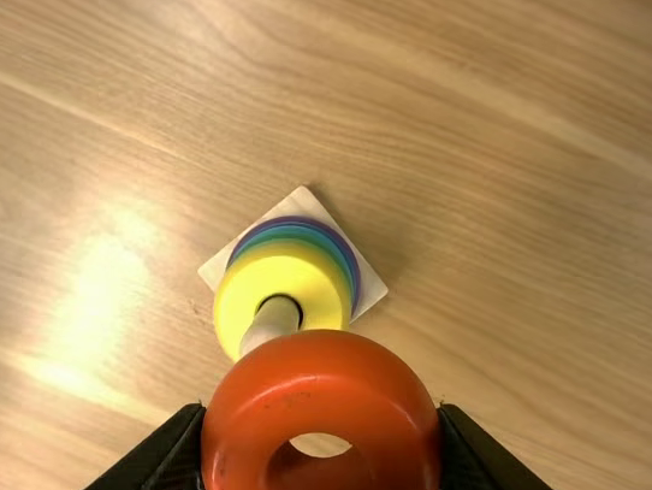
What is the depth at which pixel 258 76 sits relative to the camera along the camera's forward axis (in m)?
0.29

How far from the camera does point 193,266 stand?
11.74 inches

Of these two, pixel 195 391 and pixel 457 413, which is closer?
pixel 457 413

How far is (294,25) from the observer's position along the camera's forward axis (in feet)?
0.96

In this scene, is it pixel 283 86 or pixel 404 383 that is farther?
pixel 283 86

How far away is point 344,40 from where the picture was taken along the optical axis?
0.29 metres

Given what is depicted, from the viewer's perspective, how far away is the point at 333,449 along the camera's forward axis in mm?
306

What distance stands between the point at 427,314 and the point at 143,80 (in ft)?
0.77

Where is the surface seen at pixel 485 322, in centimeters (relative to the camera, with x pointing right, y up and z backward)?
(10.5, -5.1, -30.7)

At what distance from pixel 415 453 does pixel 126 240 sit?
10.22 inches

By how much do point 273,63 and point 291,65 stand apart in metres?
0.01

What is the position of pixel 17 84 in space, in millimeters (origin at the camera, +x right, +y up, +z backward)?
(-192, 100, -288)

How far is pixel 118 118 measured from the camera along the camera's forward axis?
0.29 metres

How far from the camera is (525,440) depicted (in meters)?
0.31

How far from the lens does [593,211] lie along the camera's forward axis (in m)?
0.31

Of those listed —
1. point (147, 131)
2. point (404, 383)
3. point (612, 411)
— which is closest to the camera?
point (404, 383)

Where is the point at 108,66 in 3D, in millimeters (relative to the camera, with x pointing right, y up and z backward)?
(-135, 111, -290)

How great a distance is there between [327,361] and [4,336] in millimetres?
300

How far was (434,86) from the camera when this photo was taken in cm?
29.8

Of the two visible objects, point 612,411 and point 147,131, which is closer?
point 147,131

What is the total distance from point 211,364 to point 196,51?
198 mm

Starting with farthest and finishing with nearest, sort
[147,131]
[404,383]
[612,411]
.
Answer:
[612,411] > [147,131] > [404,383]
